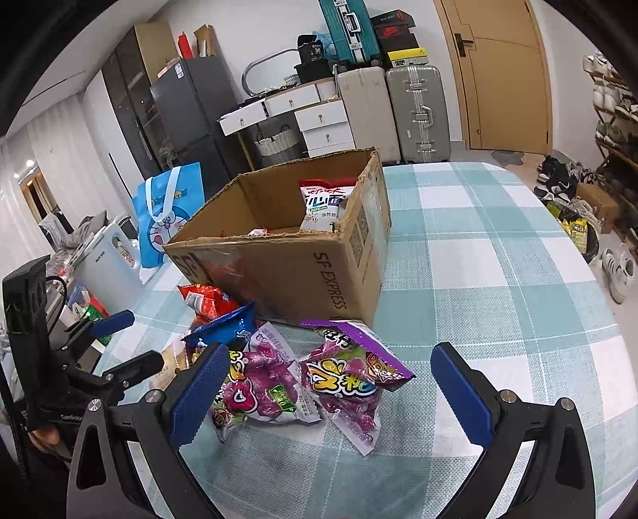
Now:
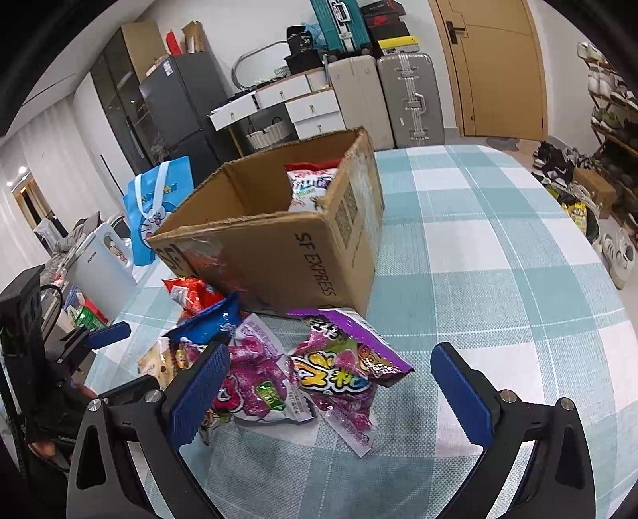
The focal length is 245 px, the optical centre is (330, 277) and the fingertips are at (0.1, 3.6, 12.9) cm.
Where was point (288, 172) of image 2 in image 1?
[302, 188]
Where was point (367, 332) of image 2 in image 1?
[375, 343]
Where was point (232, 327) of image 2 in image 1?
[247, 334]
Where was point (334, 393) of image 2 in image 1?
[344, 396]
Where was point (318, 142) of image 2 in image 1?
[330, 159]
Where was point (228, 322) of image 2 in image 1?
[244, 329]
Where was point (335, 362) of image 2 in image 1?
[345, 369]
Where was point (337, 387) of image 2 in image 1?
[347, 390]
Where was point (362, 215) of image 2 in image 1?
[372, 235]
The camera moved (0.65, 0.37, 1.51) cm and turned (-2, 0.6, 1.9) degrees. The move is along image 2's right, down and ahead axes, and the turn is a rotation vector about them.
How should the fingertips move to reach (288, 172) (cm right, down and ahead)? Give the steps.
In image 1: (302, 188)
Lens distortion: small
Without the rotation = (302, 188) rotated by (2, -0.6, -1.9) degrees = (296, 179)
Disparity in x = 296 − 288 = 8 px, too small to triangulate
Estimated depth ≈ 25.1 cm
Right of the camera ≈ -4.6 cm
Down from the camera ≈ -11.6 cm
Offset = (right, down, depth) − fingertips = (-4.6, -11.6, 25.1) − (0.1, 3.6, 12.9) = (-4.7, -15.2, 12.2) cm
Between the fingers? no
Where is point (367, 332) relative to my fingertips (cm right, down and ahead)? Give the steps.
In image 1: (375, 343)
Lens distortion: small
Without the rotation = (375, 343) rotated by (2, -0.6, -1.9) degrees = (374, 332)
Disparity in x = 374 − 367 = 7 px, too small to triangulate
Estimated depth ≈ 11.1 cm
Right of the camera = (x − centre x) × depth ÷ focal length = (367 − 330) × 11.1 ÷ 245 = 1.7 cm
Down from the camera = (y − centre y) × depth ÷ focal length = (332 − 277) × 11.1 ÷ 245 = 2.5 cm
Offset = (right, down, depth) − fingertips = (1.7, 2.5, 11.1) − (0.1, 3.6, 12.9) = (1.6, -1.1, -1.8) cm
Between the fingers? maybe
